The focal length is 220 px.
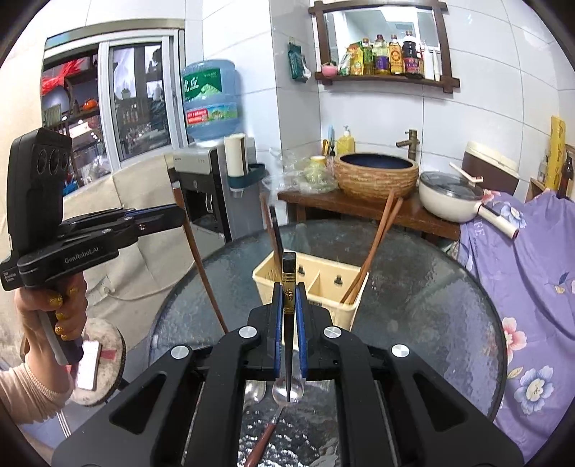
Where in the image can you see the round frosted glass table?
(431, 287)

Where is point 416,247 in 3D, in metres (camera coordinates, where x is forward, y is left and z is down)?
(0.568, -0.379, 0.047)

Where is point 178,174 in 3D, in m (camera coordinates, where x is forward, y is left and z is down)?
(1.032, 0.568, -0.300)

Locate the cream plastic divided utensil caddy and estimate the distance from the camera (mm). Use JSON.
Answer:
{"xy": [323, 277], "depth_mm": 320}

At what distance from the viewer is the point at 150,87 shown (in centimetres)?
83.3

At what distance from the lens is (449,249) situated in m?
0.651

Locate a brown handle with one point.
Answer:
[260, 447]

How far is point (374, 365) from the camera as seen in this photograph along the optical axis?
6.3cm

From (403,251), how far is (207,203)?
0.877 metres

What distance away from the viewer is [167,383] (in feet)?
0.159

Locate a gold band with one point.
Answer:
[289, 287]

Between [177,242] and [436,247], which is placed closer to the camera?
[436,247]

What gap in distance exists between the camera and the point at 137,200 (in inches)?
35.71

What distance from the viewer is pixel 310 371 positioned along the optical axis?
64 mm

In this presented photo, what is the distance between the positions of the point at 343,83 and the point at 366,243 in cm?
94.2

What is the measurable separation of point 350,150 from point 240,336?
3.967 feet

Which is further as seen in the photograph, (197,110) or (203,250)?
(203,250)

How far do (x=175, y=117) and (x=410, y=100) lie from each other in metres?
1.239

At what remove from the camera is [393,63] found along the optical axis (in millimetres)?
736

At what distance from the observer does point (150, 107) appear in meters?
0.888

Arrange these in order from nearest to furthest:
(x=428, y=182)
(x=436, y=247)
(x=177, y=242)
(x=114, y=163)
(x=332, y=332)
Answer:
(x=332, y=332), (x=436, y=247), (x=428, y=182), (x=114, y=163), (x=177, y=242)
